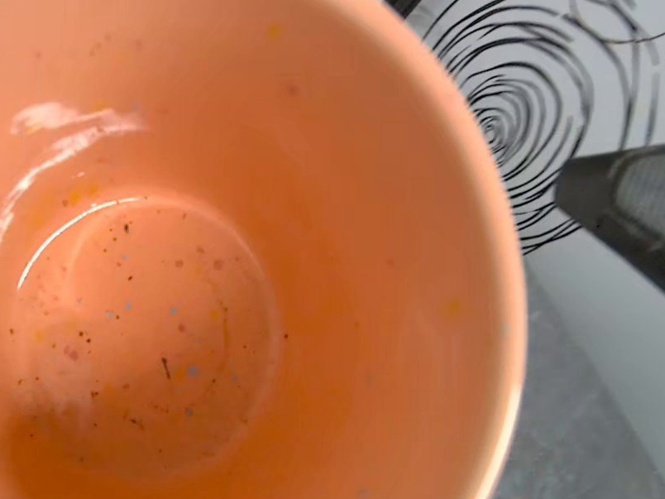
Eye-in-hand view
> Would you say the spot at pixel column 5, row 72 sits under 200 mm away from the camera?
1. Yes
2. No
1. Yes
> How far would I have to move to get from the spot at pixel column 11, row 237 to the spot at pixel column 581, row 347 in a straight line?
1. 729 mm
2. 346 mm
1. 729 mm
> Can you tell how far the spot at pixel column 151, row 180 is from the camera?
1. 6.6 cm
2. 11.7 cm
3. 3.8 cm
2. 11.7 cm
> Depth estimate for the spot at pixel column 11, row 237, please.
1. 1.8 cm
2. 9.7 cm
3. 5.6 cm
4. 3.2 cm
2. 9.7 cm
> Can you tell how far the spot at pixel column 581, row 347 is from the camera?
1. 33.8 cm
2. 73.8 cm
2. 73.8 cm
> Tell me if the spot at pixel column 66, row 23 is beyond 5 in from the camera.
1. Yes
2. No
2. No
